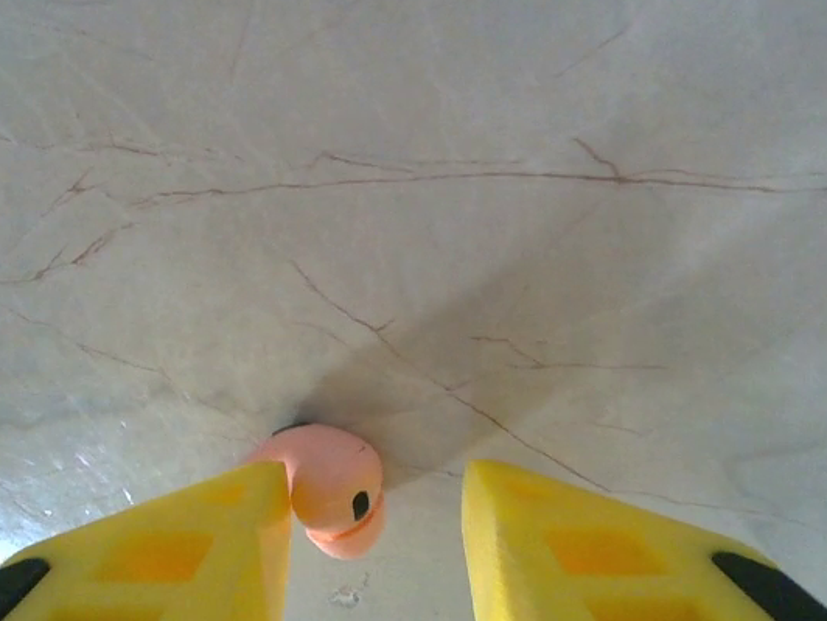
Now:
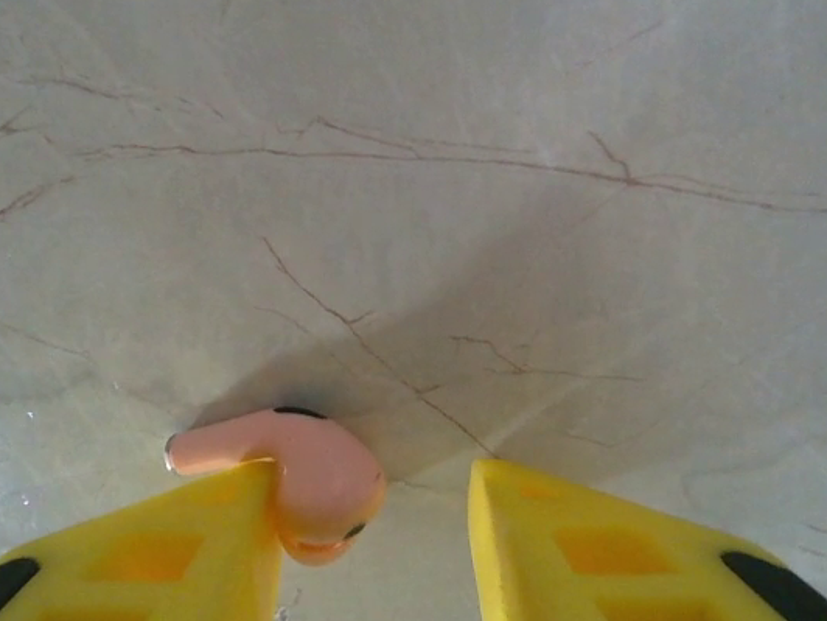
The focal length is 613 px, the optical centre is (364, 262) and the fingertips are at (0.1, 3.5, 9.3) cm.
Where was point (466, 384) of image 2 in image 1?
[492, 380]
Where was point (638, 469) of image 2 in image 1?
[675, 455]
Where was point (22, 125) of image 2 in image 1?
[87, 184]
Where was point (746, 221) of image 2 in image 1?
[747, 206]
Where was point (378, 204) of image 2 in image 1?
[386, 223]
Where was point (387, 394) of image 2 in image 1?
[420, 392]
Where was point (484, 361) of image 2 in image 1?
[505, 358]
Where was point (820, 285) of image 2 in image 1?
out of view
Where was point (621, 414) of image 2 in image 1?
[648, 402]
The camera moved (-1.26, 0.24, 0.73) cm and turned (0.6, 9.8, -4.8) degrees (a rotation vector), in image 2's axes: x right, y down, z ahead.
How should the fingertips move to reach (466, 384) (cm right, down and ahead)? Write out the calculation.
Same point in image 1: (492, 380)
Lens distortion: small
With the camera's turn undone = (492, 380) rotated by (-0.6, -9.8, 4.8) degrees = (375, 390)
Shift in x = 375 - 466 = -91 px
Pixels from centre = 375 - 364 = 11 px
Depth = (focal length · move right - pixels from centre · move ahead) / shift = (613 · (-1.26) - 11 · 0.73) / (-91) = (-772.38 - 8.03) / (-91) = -780.41 / (-91) = 8.6 cm
Right of the camera = (x - centre x) · depth / focal length = (466 - 364) · 8.6 / 613 = 1.4 cm
Down from the camera = (y - centre y) · depth / focal length = (384 - 262) · 8.6 / 613 = 1.7 cm
Offset = (right, down, depth) - fingertips = (1.4, 1.7, 8.6) - (0.1, 3.5, 9.3) = (1.3, -1.8, -0.7) cm
Between the fingers? no
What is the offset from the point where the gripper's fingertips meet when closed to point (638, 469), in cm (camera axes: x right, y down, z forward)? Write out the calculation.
Same point in image 1: (675, 455)
Lens distortion: small
With the camera's turn undone = (675, 455) rotated by (-0.6, -9.8, 4.8) degrees = (538, 469)
Shift in x = 538 - 638 = -100 px
Pixels from centre = 538 - 364 = 174 px
Depth = (focal length · move right - pixels from centre · move ahead) / shift = (613 · (-1.26) - 174 · 0.73) / (-100) = (-772.38 - 127.02) / (-100) = -899.4 / (-100) = 9.0 cm
Right of the camera = (x - centre x) · depth / focal length = (638 - 364) · 9.0 / 613 = 4.0 cm
Down from the camera = (y - centre y) · depth / focal length = (469 - 262) · 9.0 / 613 = 3.0 cm
Offset = (right, down, depth) - fingertips = (4.0, 3.0, 9.0) - (0.1, 3.5, 9.3) = (3.9, -0.5, -0.3) cm
Between the fingers? maybe
